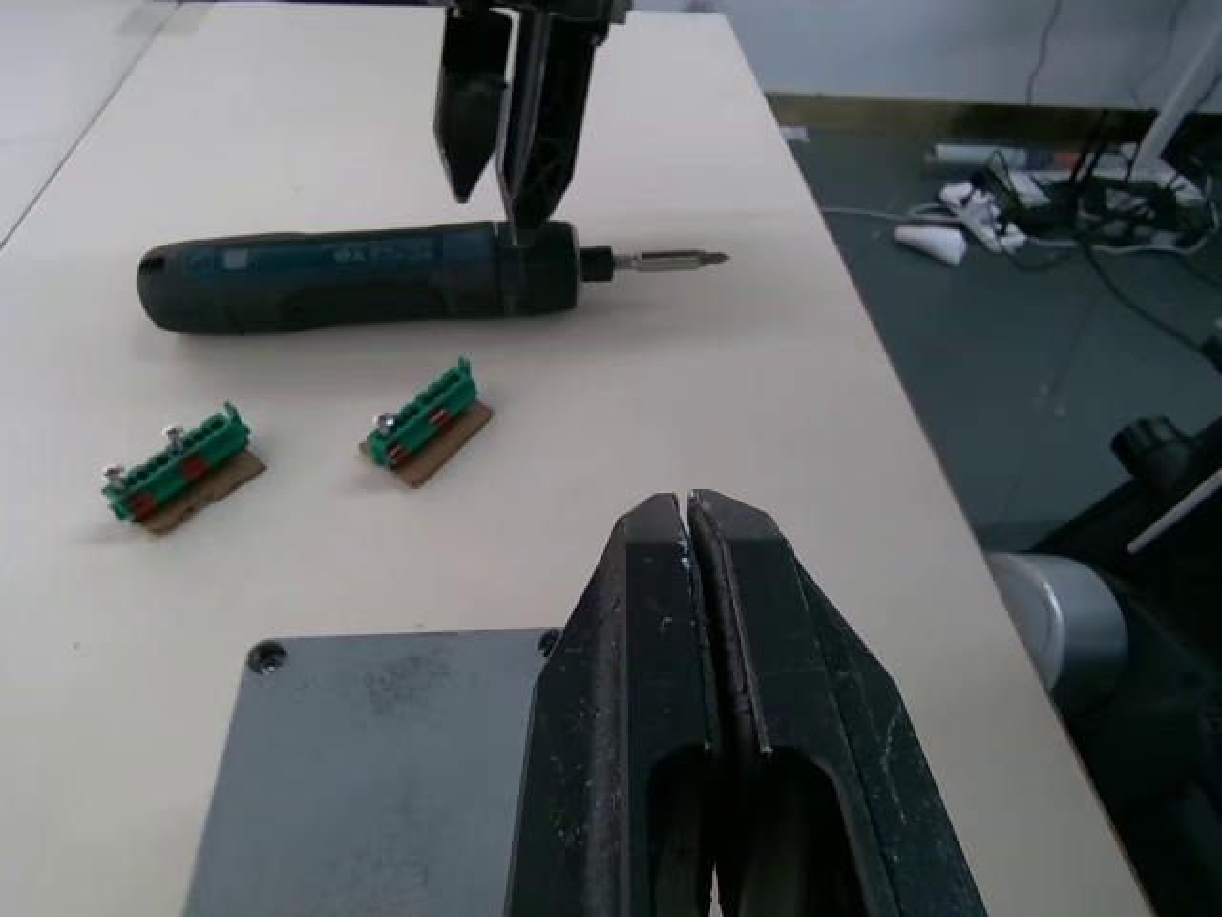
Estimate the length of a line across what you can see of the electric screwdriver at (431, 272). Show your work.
Physical span: about 25.4 cm
Edge pixels: (140, 291), (725, 254)
Span in the image = sqrt((725 - 140)^2 + (291 - 254)^2) = 586 px
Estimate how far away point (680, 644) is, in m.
0.064
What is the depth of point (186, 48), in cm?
49.3
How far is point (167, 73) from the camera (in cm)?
46.8
